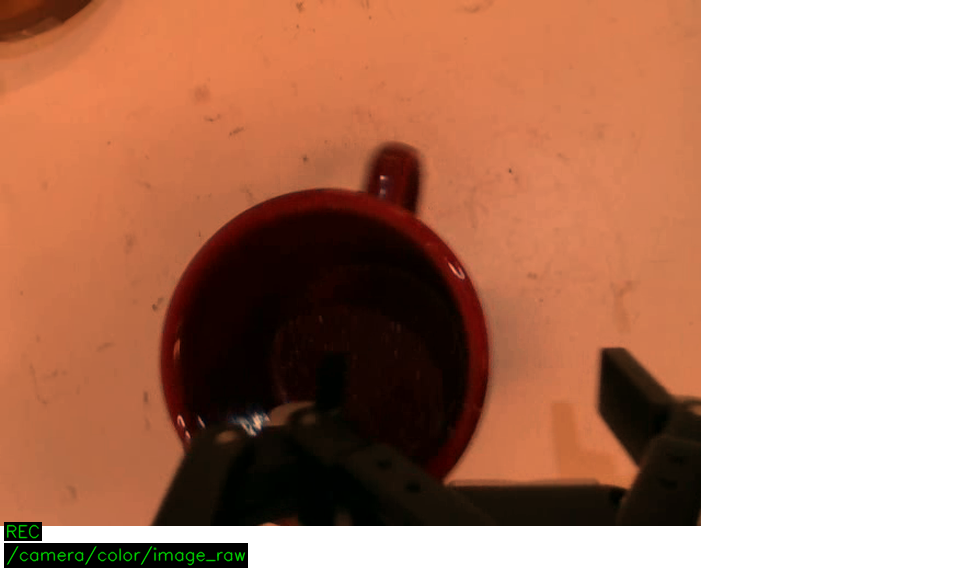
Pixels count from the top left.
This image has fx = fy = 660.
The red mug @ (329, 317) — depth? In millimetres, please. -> About 253 mm.
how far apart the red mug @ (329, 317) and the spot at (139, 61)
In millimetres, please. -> About 165 mm.
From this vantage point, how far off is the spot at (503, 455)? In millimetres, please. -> About 263 mm.
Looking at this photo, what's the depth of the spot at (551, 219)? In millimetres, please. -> About 273 mm.
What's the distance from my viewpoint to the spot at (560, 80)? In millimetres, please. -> About 281 mm.
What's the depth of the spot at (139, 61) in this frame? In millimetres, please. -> About 321 mm.
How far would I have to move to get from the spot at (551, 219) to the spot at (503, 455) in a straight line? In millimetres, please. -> About 97 mm.
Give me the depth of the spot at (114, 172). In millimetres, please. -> About 315 mm.
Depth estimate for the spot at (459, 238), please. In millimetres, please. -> About 279 mm.
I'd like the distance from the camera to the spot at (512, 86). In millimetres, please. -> About 285 mm.
